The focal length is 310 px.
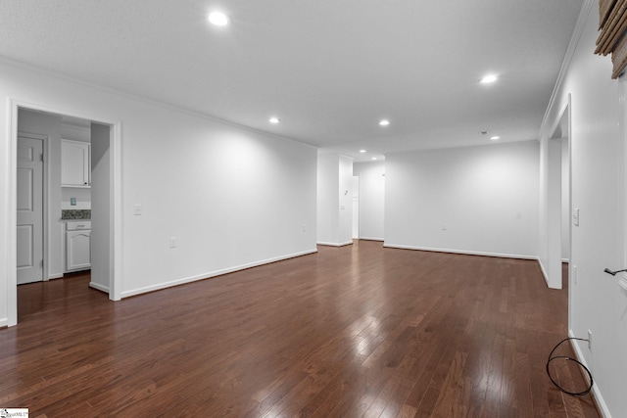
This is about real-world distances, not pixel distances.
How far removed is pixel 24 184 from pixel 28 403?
13.1 feet

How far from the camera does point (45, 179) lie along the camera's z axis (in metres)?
4.70

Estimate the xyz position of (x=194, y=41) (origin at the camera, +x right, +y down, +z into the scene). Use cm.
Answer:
(-98, -138, 253)

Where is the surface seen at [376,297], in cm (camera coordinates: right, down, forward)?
(80, 112, 389)

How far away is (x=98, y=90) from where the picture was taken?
3.53m

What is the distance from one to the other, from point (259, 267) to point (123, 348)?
10.4 feet

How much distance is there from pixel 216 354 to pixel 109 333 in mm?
1166

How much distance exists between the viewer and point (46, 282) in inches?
183

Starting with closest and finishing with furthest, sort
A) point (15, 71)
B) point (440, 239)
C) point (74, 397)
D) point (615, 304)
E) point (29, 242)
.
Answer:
point (615, 304), point (74, 397), point (15, 71), point (29, 242), point (440, 239)

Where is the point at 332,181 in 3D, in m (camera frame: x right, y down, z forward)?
(0.52, -0.75, 8.35)

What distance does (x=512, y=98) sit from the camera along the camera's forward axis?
152 inches

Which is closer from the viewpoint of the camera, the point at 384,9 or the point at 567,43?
the point at 384,9

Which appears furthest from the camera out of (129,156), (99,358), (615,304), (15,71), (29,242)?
(29,242)

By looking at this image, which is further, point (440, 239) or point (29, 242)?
point (440, 239)

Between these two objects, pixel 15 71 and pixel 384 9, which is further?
pixel 15 71

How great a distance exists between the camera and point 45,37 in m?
2.49

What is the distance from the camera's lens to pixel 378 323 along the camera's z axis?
9.94 ft

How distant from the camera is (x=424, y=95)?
3762mm

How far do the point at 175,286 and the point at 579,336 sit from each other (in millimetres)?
4453

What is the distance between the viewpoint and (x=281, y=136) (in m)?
6.16

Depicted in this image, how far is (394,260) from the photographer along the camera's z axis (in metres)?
6.33

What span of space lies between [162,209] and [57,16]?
244cm

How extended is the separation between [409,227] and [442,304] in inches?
176
